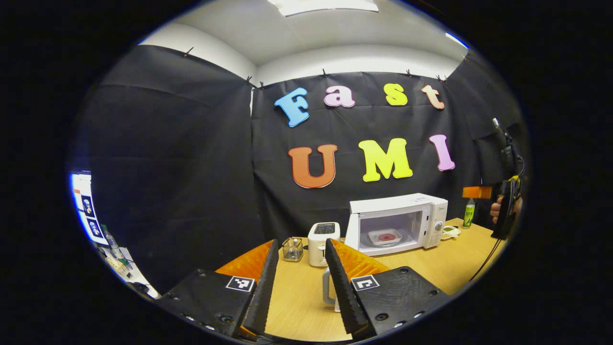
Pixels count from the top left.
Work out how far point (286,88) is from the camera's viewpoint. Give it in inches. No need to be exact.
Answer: about 41 inches
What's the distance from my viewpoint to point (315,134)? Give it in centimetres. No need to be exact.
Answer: about 98 centimetres
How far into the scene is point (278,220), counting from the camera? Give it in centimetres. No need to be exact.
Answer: about 98 centimetres
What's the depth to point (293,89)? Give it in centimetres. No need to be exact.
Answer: about 103 centimetres
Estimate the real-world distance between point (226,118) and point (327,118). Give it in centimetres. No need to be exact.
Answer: about 67 centimetres
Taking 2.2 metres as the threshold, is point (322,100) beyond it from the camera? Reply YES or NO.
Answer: NO
